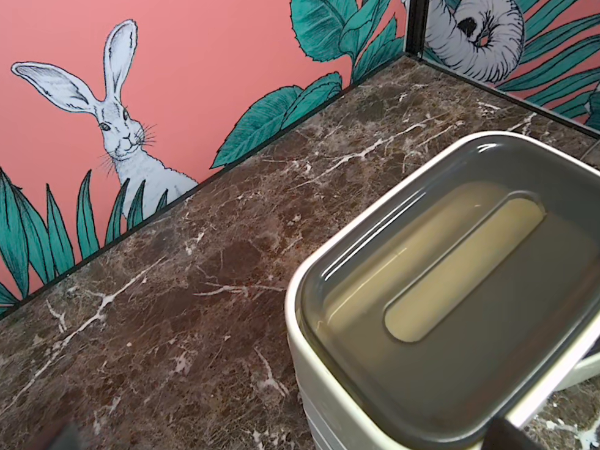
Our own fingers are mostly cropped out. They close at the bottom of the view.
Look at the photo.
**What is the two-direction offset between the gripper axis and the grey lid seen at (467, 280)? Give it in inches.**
Right: 3.9 in, down: 1.6 in.

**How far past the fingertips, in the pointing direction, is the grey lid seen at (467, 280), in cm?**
Around 11.1 cm.

